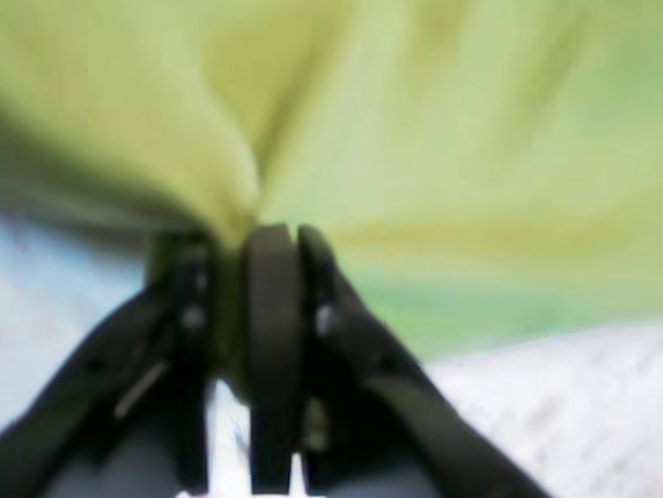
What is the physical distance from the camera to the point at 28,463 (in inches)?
2.45

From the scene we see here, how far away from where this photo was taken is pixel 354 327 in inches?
3.77

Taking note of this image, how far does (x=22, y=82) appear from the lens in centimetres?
13.8

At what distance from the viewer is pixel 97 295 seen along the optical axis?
19.4 centimetres

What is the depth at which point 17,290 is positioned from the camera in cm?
18.2

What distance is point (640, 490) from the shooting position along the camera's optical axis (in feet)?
0.974

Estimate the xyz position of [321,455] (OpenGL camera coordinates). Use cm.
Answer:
(-0.2, -3.3, -9.9)

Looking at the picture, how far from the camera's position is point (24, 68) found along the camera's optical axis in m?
0.138

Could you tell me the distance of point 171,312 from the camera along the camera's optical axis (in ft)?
0.315

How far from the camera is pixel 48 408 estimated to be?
2.84 inches
